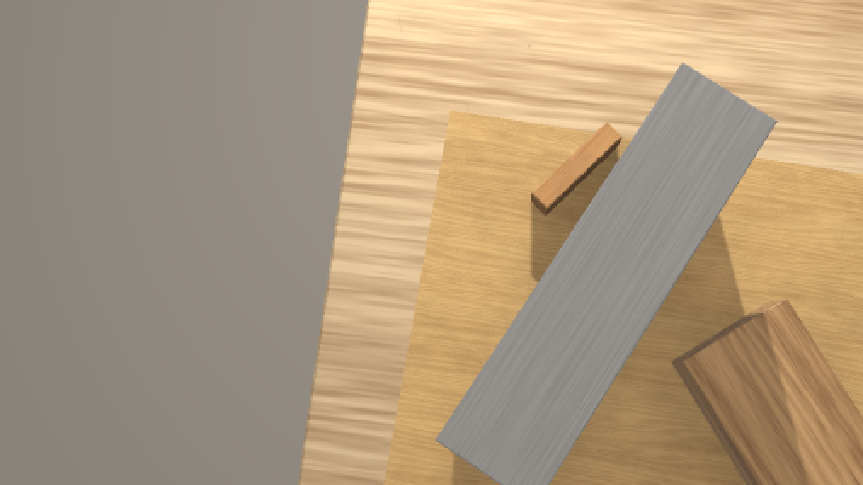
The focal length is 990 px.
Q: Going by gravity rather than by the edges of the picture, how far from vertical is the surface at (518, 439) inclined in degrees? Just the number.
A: 90
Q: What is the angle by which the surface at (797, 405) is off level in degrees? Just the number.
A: 0
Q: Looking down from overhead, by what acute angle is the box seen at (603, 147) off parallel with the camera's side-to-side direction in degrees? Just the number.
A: 43
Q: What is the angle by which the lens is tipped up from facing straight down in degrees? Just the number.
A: 9
